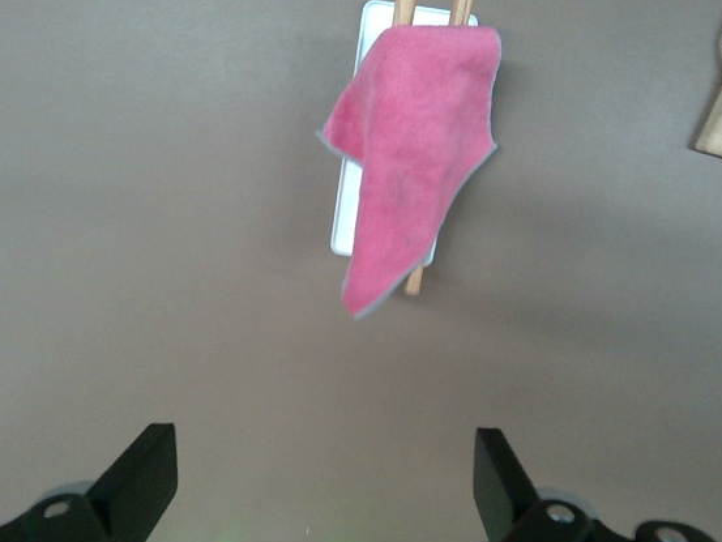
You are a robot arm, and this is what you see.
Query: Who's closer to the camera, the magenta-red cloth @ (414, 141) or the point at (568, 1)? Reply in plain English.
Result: the magenta-red cloth @ (414, 141)
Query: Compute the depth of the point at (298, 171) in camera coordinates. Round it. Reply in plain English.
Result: Its depth is about 20 inches.
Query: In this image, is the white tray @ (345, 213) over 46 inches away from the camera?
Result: no
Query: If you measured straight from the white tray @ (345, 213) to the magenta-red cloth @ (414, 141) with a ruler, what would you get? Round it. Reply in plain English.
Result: Around 6 inches, point to point.
